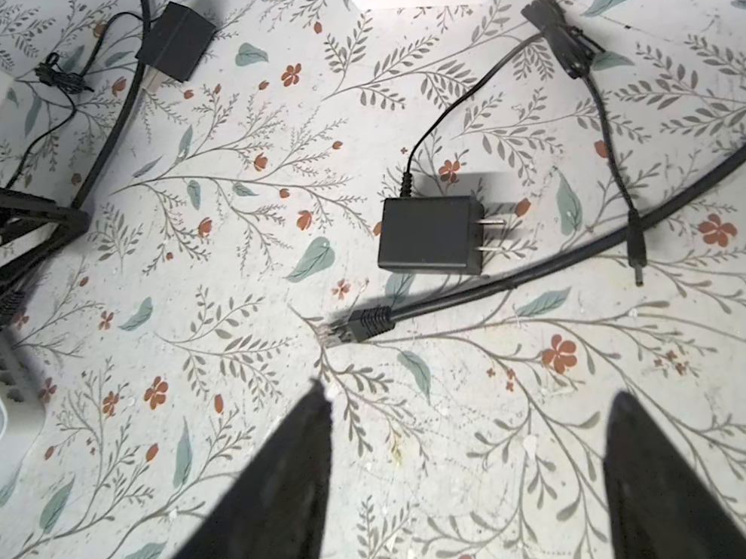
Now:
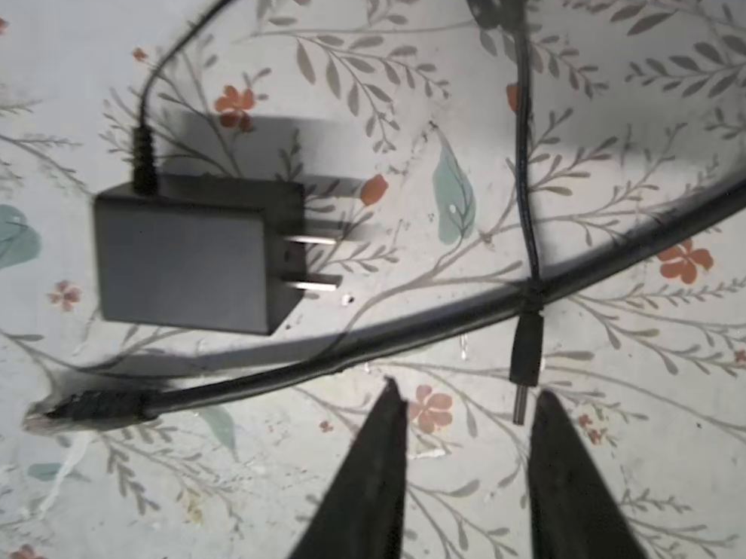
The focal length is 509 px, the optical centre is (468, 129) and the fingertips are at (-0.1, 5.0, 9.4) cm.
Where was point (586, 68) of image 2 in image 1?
[637, 129]
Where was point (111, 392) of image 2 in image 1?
[369, 309]
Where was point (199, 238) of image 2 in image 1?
[435, 212]
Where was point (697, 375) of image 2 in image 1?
out of view
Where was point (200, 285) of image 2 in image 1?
[434, 236]
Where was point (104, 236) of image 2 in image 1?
[383, 225]
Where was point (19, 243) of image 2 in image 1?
[323, 258]
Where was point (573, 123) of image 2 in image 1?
[634, 157]
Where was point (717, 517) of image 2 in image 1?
out of view
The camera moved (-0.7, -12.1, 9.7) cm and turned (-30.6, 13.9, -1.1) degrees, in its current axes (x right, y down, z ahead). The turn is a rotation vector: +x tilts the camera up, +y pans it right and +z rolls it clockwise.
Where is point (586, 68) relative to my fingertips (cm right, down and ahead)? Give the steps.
Same point in image 1: (637, 129)
Lens distortion: small
Corrected for the turn = (637, 129) rotated by (30.6, -13.9, 1.1) degrees = (523, -162)
Parallax in y = -162 − 68 = -230 px
Pixels from centre = -162 − 129 = -291 px
Depth = (focal length × move down − pixels from centre × move ahead) ÷ parallax = (509 × (-12.1) − (-291) × 9.7) ÷ (-230) = (-6158.9 − (-2822.7)) ÷ (-230) = -3336.2 ÷ (-230) = 14.5 cm
Right of the camera = (x − centre x) × depth ÷ focal length = (586 − 468) × 14.5 ÷ 509 = 3.4 cm
Down from the camera = (y − centre y) × depth ÷ focal length = (68 − 129) × 14.5 ÷ 509 = -1.7 cm
Offset = (right, down, depth) − fingertips = (3.4, -1.7, 14.5) − (-0.1, 5.0, 9.4) = (3.5, -6.7, 5.1) cm
If I closed now, would that point be between the fingertips? no
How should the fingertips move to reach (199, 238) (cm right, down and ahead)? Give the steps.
Same point in image 1: (435, 212)
Lens distortion: small
Corrected for the turn = (435, 212) rotated by (30.6, -13.9, 1.1) degrees = (298, -76)
Parallax in y = -76 − 238 = -314 px
Pixels from centre = -76 − 129 = -205 px
Depth = (focal length × move down − pixels from centre × move ahead) ÷ parallax = (509 × (-12.1) − (-205) × 9.7) ÷ (-314) = (-6158.9 − (-1988.5)) ÷ (-314) = -4170.4 ÷ (-314) = 13.3 cm
Right of the camera ≈ -7.0 cm
Down from the camera ≈ 2.7 cm
Offset = (right, down, depth) − fingertips = (-7.0, 2.7, 13.3) − (-0.1, 5.0, 9.4) = (-6.9, -2.3, 3.9) cm
If I closed now, would that point be between the fingertips? no
